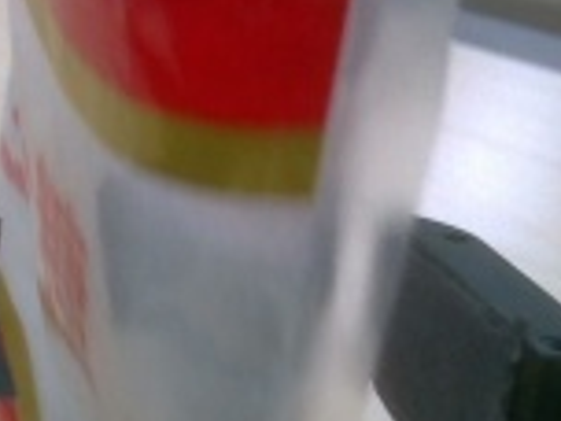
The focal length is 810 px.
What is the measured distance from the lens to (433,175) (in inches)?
14.17

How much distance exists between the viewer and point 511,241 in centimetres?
32.6

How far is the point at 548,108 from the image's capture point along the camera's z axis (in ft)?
1.449

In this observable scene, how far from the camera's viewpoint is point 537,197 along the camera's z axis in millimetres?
358

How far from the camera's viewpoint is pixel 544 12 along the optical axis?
1.283 metres

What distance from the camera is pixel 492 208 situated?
1.128 feet

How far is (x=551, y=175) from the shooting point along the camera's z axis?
1.238ft
